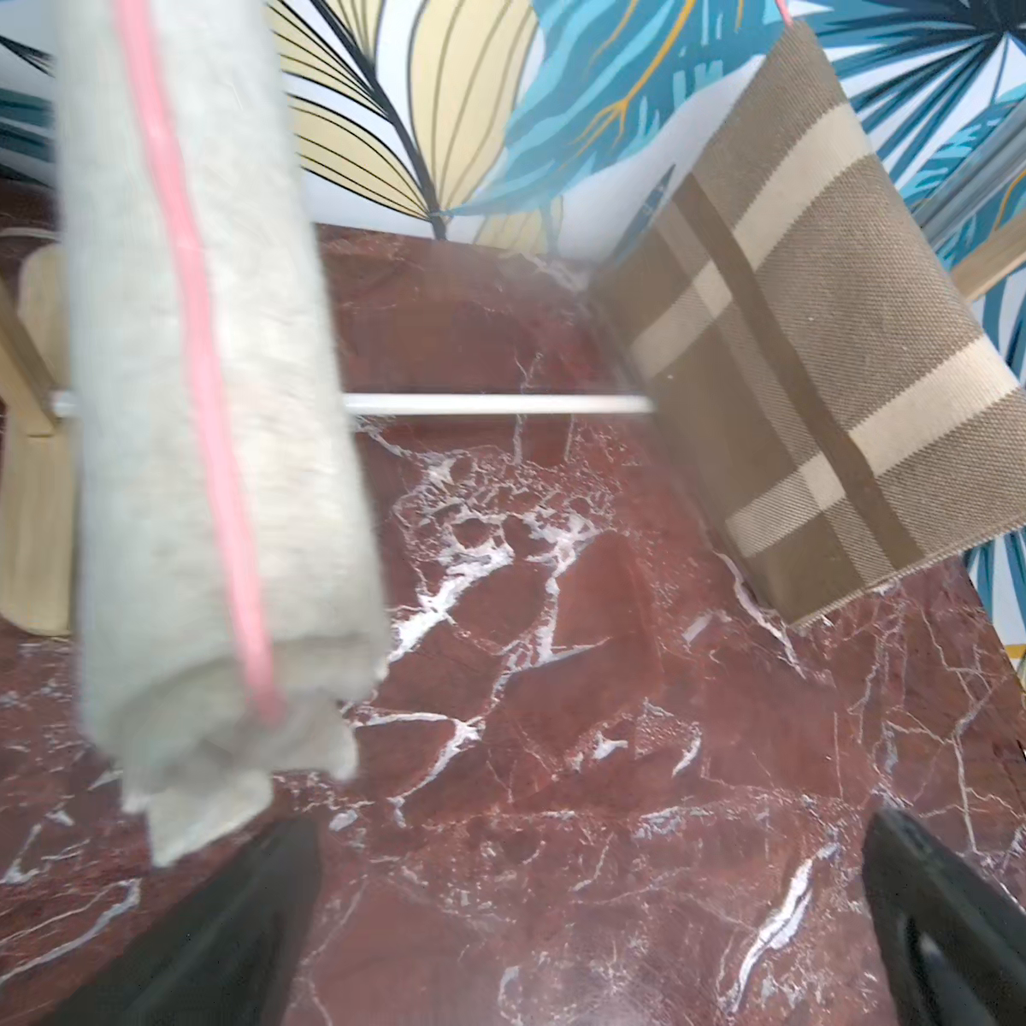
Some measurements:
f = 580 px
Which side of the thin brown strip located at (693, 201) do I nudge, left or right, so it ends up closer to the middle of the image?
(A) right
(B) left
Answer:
(A)
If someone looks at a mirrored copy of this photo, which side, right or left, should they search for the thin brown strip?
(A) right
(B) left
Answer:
(B)
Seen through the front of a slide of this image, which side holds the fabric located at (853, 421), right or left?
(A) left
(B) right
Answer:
(B)
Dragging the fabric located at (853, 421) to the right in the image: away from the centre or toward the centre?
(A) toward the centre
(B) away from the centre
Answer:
(B)
